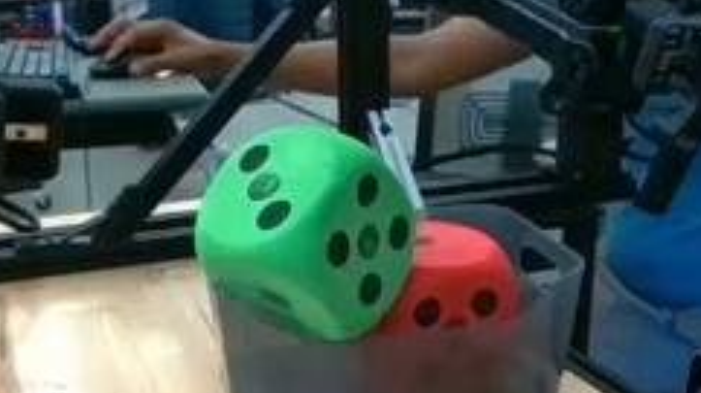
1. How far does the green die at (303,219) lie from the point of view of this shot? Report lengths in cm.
41.9 cm
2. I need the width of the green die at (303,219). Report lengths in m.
0.103 m
